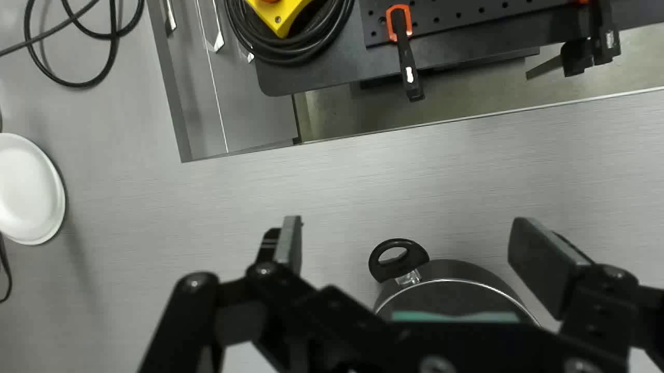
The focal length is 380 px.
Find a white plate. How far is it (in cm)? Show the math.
Pixel: (31, 183)
Edges: (32, 142), (32, 244)
Size in the image = 244 - 142 = 102 px
Real size ≈ 22.1 cm
Depth = focal length * real size / size in the image = 380 * 22.1 / 102 = 82.3 cm
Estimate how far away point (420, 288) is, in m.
0.514
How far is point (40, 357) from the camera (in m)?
0.898
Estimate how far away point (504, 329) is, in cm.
9.4
